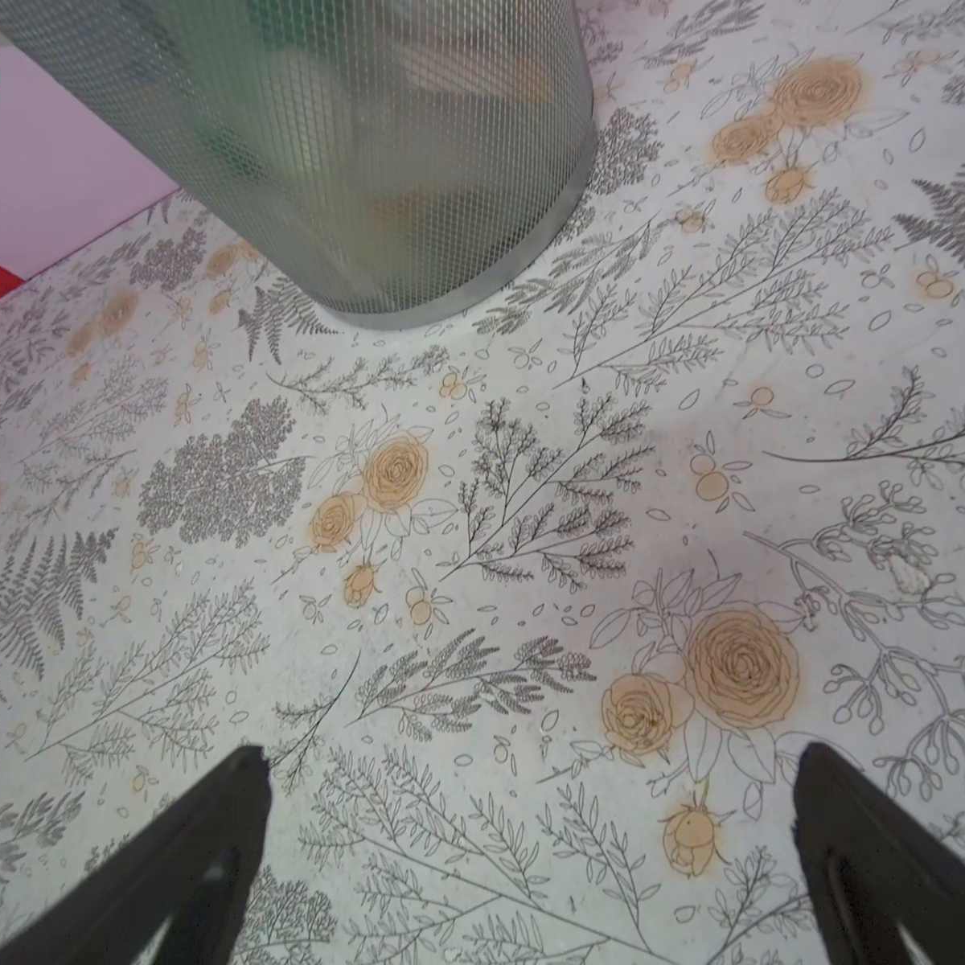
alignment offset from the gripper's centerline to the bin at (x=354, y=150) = 7.2 centimeters to the left, 9.9 centimeters up
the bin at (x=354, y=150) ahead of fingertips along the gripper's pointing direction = 18.1 centimeters
